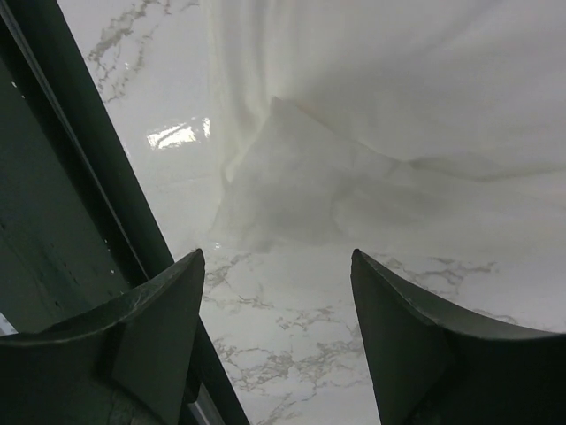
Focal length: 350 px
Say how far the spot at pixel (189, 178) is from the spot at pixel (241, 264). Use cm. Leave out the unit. 6.5
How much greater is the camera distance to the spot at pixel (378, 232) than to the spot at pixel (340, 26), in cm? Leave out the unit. 5.1
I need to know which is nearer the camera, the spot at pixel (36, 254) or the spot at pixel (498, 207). spot at pixel (498, 207)
